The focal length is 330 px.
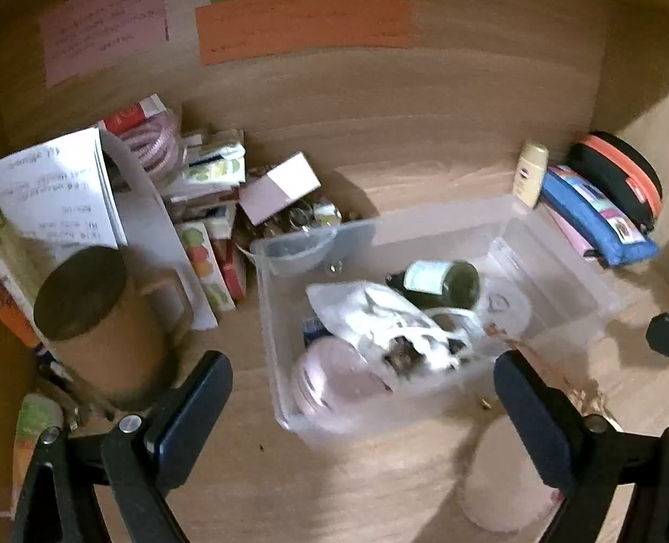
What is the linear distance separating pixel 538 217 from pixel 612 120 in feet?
0.879

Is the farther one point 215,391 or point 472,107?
point 472,107

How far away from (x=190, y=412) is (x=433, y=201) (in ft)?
1.287

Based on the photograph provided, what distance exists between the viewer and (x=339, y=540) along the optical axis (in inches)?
6.33

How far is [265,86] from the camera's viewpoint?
0.921 ft

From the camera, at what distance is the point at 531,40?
275 millimetres

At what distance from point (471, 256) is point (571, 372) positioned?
165mm

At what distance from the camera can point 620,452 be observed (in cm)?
4.5

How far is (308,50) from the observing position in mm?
265

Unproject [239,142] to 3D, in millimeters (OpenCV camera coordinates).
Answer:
(-84, -110, 264)

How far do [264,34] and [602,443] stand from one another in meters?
0.349

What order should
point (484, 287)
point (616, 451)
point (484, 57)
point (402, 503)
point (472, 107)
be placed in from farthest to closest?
point (472, 107) > point (484, 57) > point (484, 287) > point (402, 503) > point (616, 451)

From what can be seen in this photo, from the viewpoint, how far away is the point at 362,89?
302 millimetres

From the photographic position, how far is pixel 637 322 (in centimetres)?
24.7

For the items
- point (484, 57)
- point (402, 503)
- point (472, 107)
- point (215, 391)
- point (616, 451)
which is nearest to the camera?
point (616, 451)

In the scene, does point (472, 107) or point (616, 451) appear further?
point (472, 107)

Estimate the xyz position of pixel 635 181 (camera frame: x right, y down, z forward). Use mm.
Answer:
(357, -106, 263)

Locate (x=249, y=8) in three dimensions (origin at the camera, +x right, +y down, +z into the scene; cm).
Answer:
(-8.4, -23.6, 22.4)

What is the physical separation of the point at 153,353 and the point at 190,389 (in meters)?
0.174

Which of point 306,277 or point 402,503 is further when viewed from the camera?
point 306,277

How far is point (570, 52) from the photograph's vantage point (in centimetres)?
28.3

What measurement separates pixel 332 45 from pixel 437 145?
0.171 metres

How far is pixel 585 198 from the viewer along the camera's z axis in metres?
0.312
